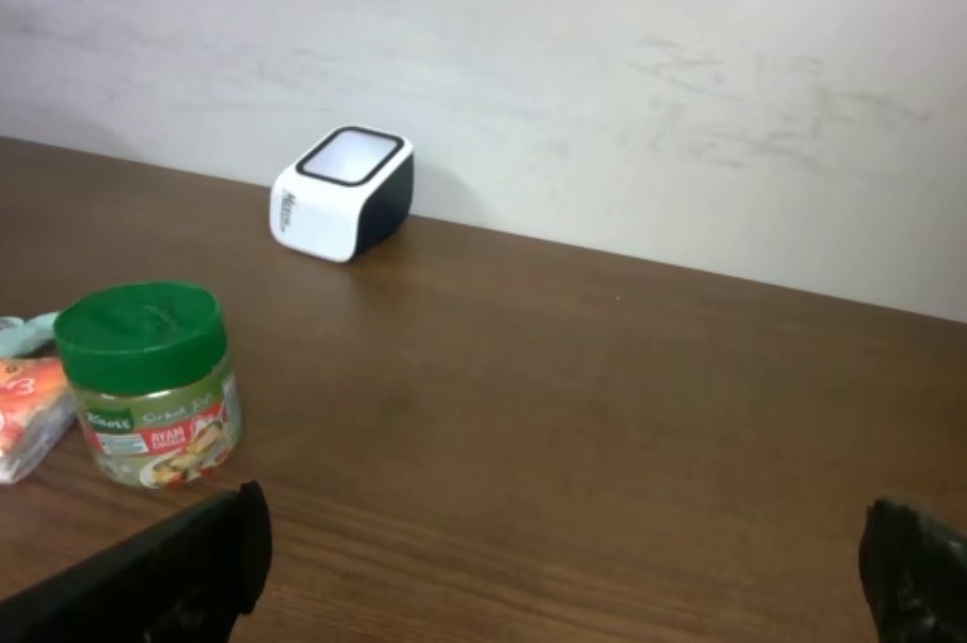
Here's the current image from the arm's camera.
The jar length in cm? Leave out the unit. 10.0
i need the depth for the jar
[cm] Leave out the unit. 26.7
